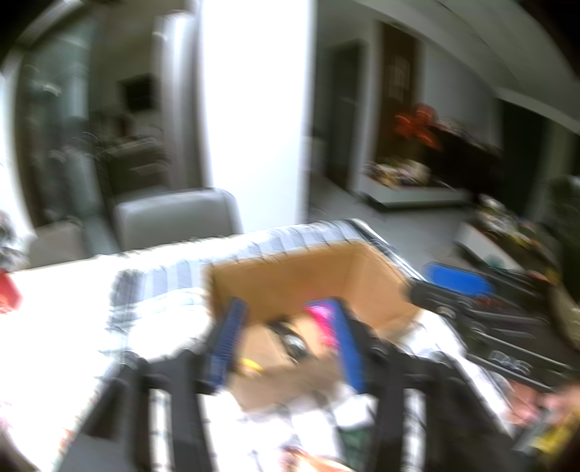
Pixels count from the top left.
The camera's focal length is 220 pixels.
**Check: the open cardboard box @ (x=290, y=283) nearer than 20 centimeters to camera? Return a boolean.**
false

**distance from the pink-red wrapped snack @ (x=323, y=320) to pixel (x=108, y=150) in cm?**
Estimated: 367.3 centimeters.

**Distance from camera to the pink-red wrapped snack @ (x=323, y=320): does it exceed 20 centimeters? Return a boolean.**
true

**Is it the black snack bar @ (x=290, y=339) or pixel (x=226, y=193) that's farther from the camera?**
Pixel (x=226, y=193) is farther.

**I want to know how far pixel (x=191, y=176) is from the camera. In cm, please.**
Pixel (x=191, y=176) sits about 121.6 centimeters away.

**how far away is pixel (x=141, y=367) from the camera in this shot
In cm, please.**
It's roughly 6.3 centimeters from the lens.

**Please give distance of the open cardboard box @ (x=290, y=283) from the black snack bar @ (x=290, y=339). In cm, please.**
Around 9.2 centimeters.

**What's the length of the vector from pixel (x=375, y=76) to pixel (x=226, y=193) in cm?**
Looks like 229.5 centimeters.

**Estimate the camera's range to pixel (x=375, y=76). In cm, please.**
The depth is 172.7 centimeters.

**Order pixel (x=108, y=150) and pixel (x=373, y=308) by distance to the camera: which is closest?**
Pixel (x=373, y=308) is closer.

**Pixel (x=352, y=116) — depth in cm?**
Roughly 236.3 centimeters from the viewpoint.

